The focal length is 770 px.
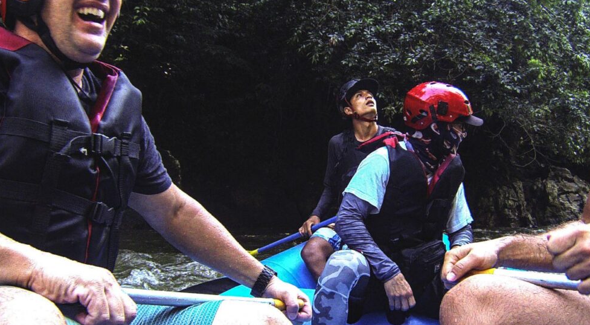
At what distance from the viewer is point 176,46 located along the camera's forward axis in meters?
11.8

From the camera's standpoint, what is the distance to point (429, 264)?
3.39 metres

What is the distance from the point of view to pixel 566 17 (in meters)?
10.9

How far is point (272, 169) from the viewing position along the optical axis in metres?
14.1

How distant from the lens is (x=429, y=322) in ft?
10.5

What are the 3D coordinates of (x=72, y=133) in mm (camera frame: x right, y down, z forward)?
(-521, -65, 1837)

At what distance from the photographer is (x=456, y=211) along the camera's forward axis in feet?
12.4

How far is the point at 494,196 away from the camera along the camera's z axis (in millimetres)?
14339

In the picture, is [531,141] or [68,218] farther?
[531,141]

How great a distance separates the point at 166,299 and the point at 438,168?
195 cm

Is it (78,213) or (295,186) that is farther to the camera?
(295,186)

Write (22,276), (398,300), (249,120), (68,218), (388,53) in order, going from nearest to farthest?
(22,276)
(68,218)
(398,300)
(388,53)
(249,120)

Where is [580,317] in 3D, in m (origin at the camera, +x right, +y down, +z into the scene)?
(0.66, 0.35, 1.72)

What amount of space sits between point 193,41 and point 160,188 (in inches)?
382

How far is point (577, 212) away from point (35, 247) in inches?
573

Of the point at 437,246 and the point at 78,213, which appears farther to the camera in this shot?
the point at 437,246

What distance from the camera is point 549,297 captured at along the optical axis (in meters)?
1.73

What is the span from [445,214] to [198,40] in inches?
340

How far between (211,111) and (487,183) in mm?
5277

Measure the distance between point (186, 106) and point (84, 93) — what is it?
11.6 meters

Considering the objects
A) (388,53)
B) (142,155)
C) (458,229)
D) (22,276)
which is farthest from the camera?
(388,53)

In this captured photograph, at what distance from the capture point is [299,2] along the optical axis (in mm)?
11555

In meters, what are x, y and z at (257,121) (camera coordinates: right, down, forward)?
(-0.66, -0.72, 13.82)
